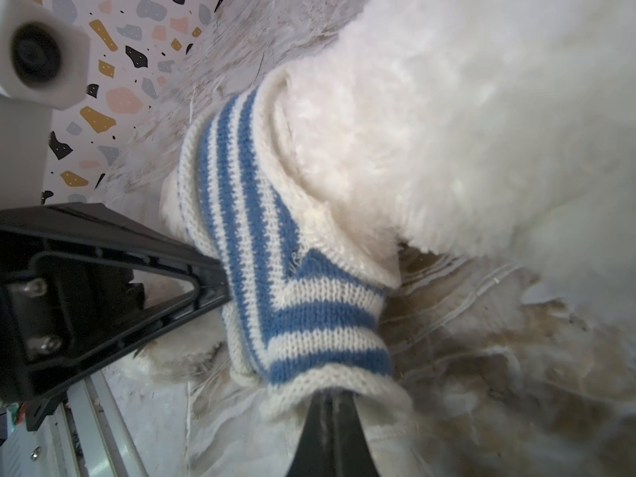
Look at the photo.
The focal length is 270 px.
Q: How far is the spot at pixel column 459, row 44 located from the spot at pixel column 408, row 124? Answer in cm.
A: The distance of the spot at pixel column 459, row 44 from the spot at pixel column 408, row 124 is about 2.0 centimeters.
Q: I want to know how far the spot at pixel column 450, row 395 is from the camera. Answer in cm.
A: The depth of the spot at pixel column 450, row 395 is 11.3 centimeters.
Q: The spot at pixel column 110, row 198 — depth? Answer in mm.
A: The estimated depth of the spot at pixel column 110, row 198 from the camera is 466 millimeters.
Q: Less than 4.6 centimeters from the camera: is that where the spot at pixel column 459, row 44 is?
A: no
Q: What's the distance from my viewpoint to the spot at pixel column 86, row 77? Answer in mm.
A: In this image, the depth of the spot at pixel column 86, row 77 is roughly 122 millimeters.
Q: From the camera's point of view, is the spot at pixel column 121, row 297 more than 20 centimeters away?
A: no
